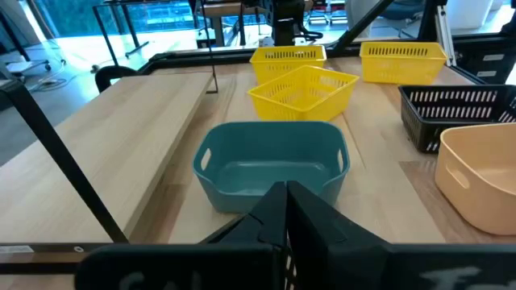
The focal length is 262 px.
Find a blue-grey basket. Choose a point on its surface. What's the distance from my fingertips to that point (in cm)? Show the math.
Where the fingertips would meet: at (284, 193), depth ≈ 11.0 cm
Blue-grey basket: at (270, 165), depth ≈ 34.3 cm
Ahead = object depth - fingertip depth = 34.3 - 11.0 = 23.3 cm
Right of the fingertips ≈ 0.3 cm
Down from the fingertips ≈ 0.4 cm
Distance = sqrt(ahead^2 + right^2 + down^2) = sqrt(23.3^2 + 0.3^2 + 0.4^2) = 23.3 cm
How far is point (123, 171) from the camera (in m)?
0.283
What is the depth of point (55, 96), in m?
3.021
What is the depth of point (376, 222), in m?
0.261
